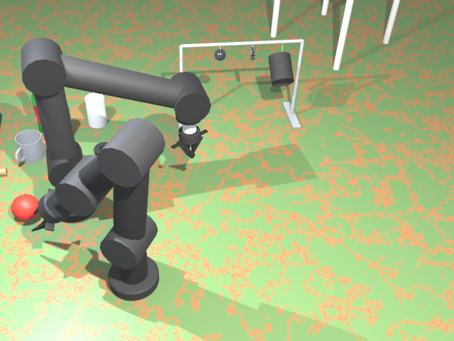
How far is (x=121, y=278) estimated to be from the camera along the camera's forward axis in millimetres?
1402

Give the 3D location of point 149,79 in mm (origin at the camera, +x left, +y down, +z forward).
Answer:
(207, -243, 1415)

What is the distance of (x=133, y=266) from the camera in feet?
4.29

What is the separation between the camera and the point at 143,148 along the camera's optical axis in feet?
3.59

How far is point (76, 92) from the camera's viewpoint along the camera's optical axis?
2.11 meters

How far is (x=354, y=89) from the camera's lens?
2224mm

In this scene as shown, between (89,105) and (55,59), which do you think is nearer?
(55,59)

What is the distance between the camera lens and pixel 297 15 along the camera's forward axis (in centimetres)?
271.9

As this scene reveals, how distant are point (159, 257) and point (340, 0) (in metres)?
1.96

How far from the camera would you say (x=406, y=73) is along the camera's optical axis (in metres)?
2.34

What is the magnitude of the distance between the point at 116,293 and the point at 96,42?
1392 millimetres

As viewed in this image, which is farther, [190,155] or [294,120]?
[294,120]

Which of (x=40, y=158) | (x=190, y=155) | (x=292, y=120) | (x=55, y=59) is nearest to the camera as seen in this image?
(x=55, y=59)

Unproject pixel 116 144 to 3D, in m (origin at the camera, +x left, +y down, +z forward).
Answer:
(0.223, -0.052, 1.074)

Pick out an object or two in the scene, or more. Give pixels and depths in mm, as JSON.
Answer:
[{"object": "mug", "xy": [29, 150], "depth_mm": 1760}]

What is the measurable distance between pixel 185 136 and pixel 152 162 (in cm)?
45.0

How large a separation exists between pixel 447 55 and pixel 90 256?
1878 millimetres

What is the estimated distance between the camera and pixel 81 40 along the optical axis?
7.971ft
